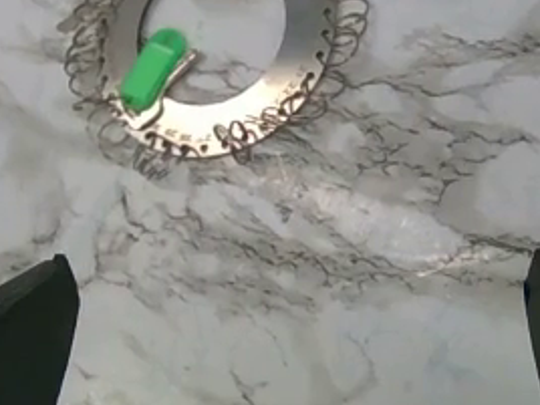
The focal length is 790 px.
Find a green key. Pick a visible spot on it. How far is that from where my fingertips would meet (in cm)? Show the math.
Where the fingertips would meet: pixel (299, 278), depth ≈ 14.9 cm
Green key: pixel (162, 53), depth ≈ 42.0 cm
Ahead = object depth - fingertip depth = 42.0 - 14.9 = 27.1 cm
Right of the fingertips ≈ -8.4 cm
Down from the fingertips ≈ -8.3 cm
Total distance = √(ahead² + right² + down²) = √(27.1² + (-8.4)² + (-8.3)²) = 29.6 cm
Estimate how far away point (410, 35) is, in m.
0.387
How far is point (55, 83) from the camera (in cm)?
44.6
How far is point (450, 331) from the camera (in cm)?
34.6
